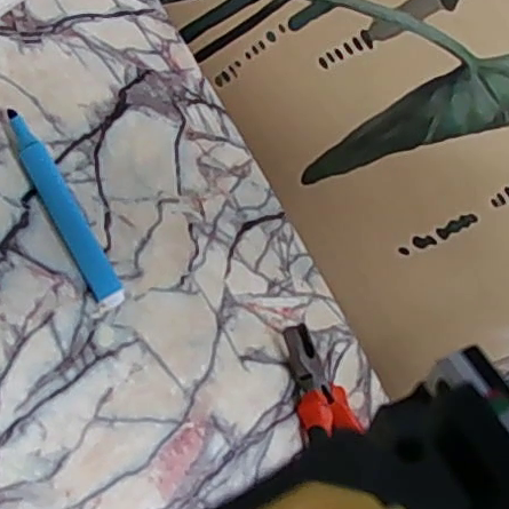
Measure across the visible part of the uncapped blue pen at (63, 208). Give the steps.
Physical size ≈ 12.3 cm
Endpoints: (9, 110), (115, 304)
Size in the image = sqrt((115 - 9)^2 + (304 - 110)^2) = 221 px
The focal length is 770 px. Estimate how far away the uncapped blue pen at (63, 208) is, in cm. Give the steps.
Depth = focal length * physical size / size in the image = 770 * 12.3 / 221 = 42.9 cm
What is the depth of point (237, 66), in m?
0.710
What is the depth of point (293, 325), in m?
0.594
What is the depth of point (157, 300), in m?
0.461
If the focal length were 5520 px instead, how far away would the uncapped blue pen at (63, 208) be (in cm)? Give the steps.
Depth = focal length * physical size / size in the image = 5520 * 12.3 / 221 = 307.2 cm
